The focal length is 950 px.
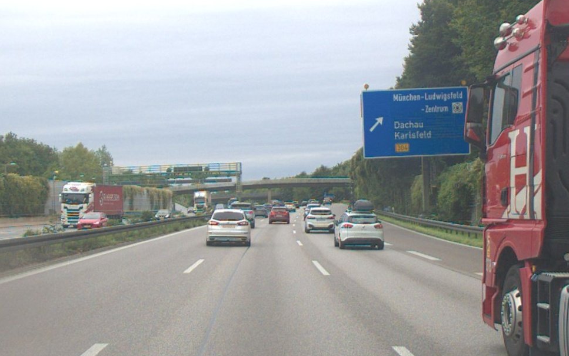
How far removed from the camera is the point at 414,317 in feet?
45.9

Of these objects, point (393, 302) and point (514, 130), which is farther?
point (393, 302)

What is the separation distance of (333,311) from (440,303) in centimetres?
240

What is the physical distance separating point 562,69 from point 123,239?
34625mm

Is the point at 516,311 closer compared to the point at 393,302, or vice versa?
the point at 516,311

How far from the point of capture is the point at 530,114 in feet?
31.9

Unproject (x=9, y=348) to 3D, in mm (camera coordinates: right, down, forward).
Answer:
(-3027, 1786, 10376)

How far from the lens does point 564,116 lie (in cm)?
847

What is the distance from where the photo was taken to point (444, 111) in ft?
241

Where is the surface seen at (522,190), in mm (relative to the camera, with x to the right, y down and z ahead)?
(2379, 117, 9511)

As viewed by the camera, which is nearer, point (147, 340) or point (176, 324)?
point (147, 340)

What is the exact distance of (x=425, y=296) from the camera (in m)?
17.3

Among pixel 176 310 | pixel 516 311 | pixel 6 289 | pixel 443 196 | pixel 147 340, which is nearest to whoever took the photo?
pixel 516 311

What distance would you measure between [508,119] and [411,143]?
210 ft

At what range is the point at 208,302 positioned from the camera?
1566 cm

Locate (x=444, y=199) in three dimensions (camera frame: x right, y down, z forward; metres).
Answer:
(11.38, 1.50, 67.67)

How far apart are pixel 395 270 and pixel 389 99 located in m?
49.6

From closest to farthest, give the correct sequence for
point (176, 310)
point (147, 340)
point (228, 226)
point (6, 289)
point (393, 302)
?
point (147, 340), point (176, 310), point (393, 302), point (6, 289), point (228, 226)

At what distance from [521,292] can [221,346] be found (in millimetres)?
3343

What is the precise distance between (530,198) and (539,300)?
96 centimetres

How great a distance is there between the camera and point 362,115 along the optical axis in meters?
73.0

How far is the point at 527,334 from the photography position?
9.56 meters

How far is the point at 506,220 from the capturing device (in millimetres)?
10079
